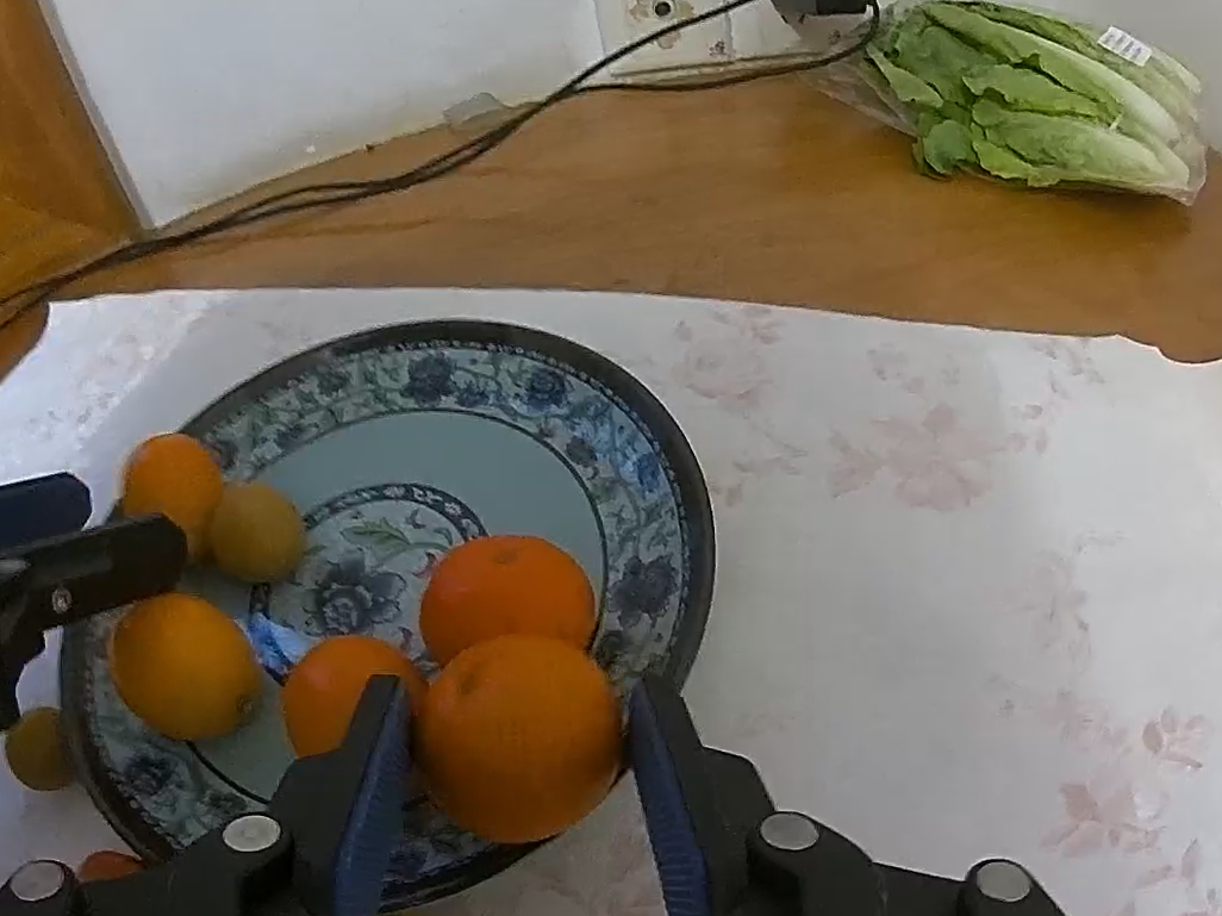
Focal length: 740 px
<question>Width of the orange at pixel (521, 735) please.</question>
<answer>About 3.2cm across.</answer>
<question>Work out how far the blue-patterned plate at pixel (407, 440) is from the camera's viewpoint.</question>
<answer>About 21.6cm from the camera.</answer>
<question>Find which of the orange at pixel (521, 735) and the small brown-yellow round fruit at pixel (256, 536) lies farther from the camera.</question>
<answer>The small brown-yellow round fruit is further away.</answer>
